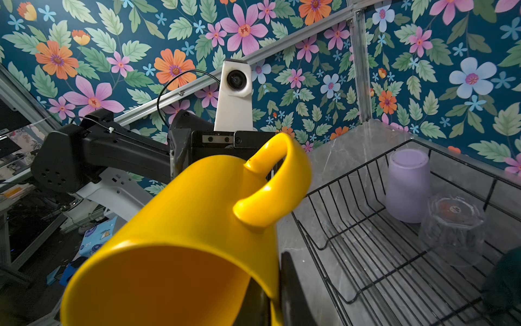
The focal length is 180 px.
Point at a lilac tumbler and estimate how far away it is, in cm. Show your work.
Location: (407, 190)
Opposite edges: (405, 221), (413, 149)
Apparent span = sqrt((413 - 405)^2 + (221 - 149)^2) = 72 px
Real span: about 14.6 cm
Distance = focal length * real span / apparent span = 180 * 14.6 / 72 = 36.5 cm
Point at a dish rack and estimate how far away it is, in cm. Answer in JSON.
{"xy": [400, 288], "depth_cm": 33.0}
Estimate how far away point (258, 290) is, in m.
0.067
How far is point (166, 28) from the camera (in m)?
0.540
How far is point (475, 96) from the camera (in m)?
0.430
